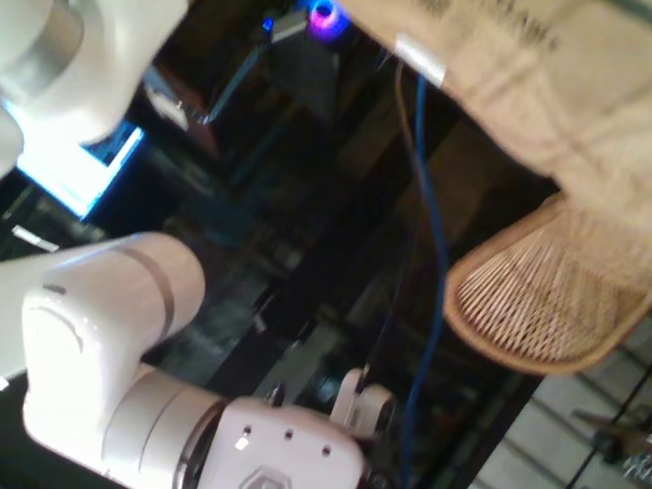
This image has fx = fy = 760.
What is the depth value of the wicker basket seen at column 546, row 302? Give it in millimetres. 2292 millimetres
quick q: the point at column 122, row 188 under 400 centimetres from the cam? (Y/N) Y
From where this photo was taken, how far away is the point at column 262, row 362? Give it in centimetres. 262 centimetres
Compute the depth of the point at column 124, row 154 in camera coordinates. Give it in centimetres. 217 centimetres
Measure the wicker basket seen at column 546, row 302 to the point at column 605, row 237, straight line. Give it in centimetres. 29 centimetres
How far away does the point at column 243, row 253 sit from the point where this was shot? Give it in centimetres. 261 centimetres
